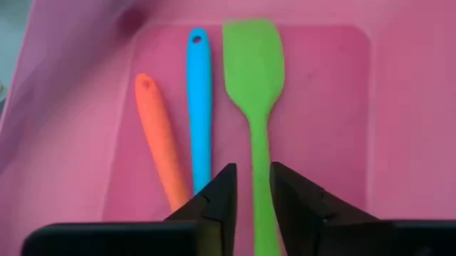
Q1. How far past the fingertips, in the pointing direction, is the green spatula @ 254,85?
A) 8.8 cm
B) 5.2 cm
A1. B

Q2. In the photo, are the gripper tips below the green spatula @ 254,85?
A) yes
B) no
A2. A

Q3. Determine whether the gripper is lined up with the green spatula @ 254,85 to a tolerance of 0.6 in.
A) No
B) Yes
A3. A

